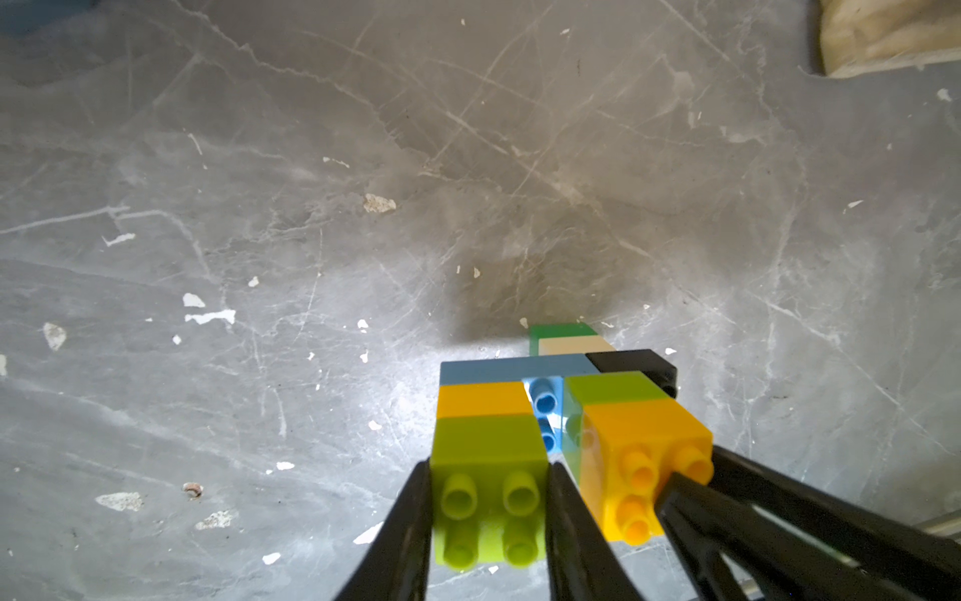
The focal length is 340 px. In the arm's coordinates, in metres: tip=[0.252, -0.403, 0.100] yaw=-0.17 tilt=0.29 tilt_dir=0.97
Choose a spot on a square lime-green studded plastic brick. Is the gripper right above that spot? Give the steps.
Square lime-green studded plastic brick: pixel (488, 456)
Spot straight below the gripper: (483, 484)
Offset right in the picture: about 0.001 m
Offset up in the picture: about 0.012 m
Picture right, in the arm's axes = (cos(yaw), sin(yaw)) = (cos(-0.17), sin(-0.17)) = (0.986, -0.169)
Picture up, in the arm's axes = (-sin(yaw), cos(yaw)) = (0.169, 0.986)
Move = offset right * picture right + offset up * picture up = 0.001 * (0.986, -0.169) + 0.012 * (0.169, 0.986) = (0.003, 0.012) m
New position = tip + move = (0.252, -0.403) + (0.003, 0.012) = (0.255, -0.391) m
Length of the move = sqrt(0.003^2 + 0.012^2) = 0.012 m
Lined up (within 0.02 m)? 0.012 < 0.02, so yes
